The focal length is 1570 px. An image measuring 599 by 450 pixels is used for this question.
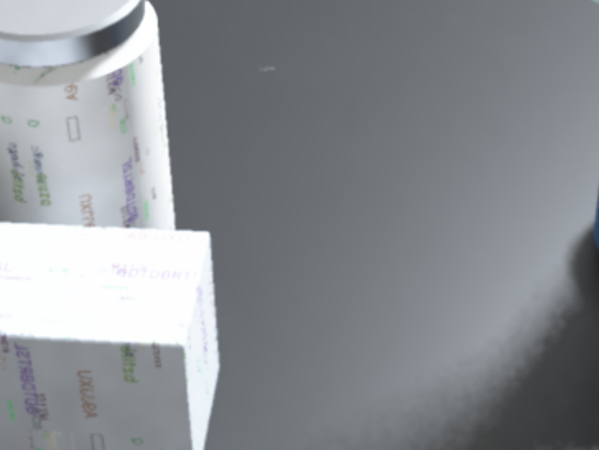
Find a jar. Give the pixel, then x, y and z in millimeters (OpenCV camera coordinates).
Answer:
(63,89), at (-91, -52, 599)

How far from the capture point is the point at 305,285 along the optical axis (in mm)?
672

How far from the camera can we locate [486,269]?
2.226 ft

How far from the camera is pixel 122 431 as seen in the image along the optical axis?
571 millimetres

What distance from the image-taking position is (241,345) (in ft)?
2.11
